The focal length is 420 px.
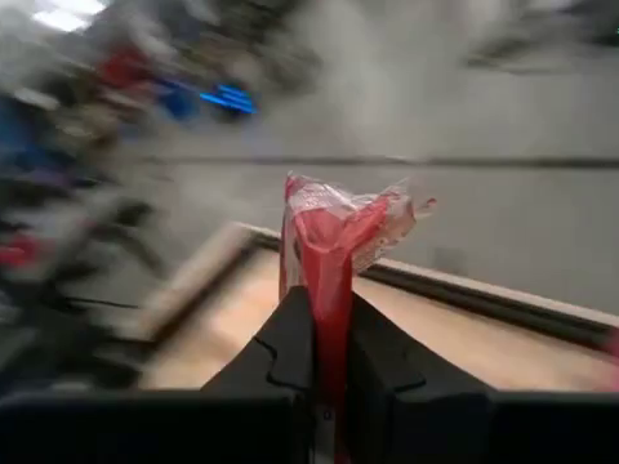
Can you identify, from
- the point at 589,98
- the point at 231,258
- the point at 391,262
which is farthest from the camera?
the point at 589,98

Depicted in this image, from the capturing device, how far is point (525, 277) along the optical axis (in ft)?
4.941

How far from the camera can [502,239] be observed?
1.702m

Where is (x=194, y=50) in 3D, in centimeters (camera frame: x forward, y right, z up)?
(442.1, -124.6, 194.7)

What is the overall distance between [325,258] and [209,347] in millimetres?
618

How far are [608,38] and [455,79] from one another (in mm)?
776

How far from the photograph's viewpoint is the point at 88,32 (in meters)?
3.920

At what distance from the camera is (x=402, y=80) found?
3.062m

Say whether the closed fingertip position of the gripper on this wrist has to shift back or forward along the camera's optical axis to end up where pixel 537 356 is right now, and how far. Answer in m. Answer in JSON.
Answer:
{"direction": "forward", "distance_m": 0.313}

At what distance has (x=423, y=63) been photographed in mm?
3040

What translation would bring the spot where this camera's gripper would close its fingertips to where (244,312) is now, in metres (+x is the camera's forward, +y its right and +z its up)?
(0.572, -0.111, -0.113)

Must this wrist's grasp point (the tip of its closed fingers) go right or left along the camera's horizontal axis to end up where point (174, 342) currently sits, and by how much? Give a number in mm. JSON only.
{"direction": "left", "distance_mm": 236}

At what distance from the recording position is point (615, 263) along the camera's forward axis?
4.538 ft

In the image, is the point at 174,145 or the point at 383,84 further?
the point at 174,145

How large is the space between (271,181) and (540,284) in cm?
204.7

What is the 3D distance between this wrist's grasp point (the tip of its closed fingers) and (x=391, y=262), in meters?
0.510

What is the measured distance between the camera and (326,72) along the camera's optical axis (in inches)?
156.20

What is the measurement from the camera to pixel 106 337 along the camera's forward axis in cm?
69.5

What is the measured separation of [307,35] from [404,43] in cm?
148.1

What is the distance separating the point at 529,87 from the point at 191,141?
3.397 meters

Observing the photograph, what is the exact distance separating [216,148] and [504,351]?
4.060 metres

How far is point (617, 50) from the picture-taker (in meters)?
2.136

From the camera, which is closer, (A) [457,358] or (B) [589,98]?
(A) [457,358]

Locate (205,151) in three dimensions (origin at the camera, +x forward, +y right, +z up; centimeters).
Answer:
(431.4, -109.0, 84.0)

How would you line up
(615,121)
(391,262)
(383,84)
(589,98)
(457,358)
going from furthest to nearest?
(383,84)
(589,98)
(615,121)
(391,262)
(457,358)

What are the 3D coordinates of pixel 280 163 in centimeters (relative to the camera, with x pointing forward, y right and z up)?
(331.2, -23.6, 54.5)

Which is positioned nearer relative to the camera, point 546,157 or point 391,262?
point 391,262
